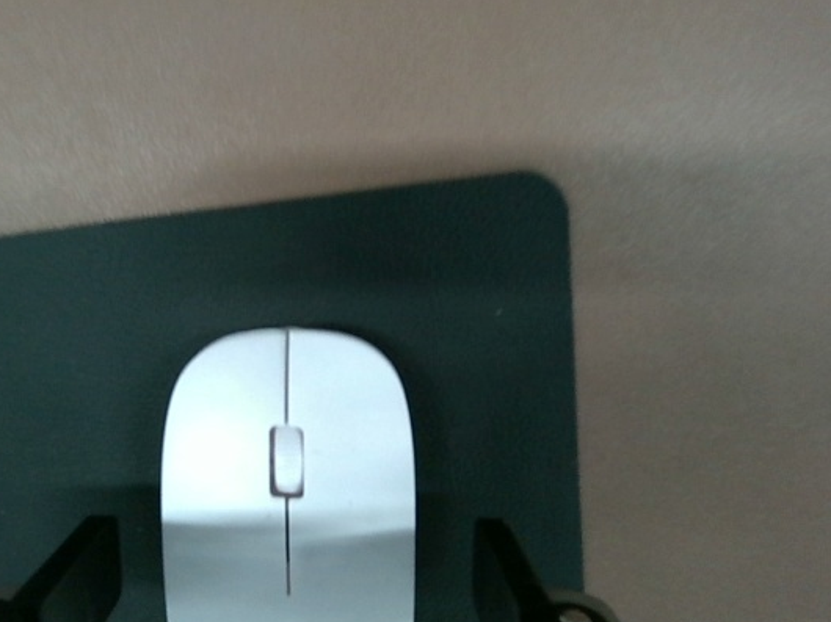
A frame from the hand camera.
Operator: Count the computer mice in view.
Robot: There is one computer mouse in view.
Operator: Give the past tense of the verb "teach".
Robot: Taught
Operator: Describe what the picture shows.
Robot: A silvery-white computer mouse with a scroll wheel rests on a dark mat with a rounded corner, on a beige surface, with black gripper fingers at the bottom edge.
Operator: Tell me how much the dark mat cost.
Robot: I can't tell what the mat cost from a photo.
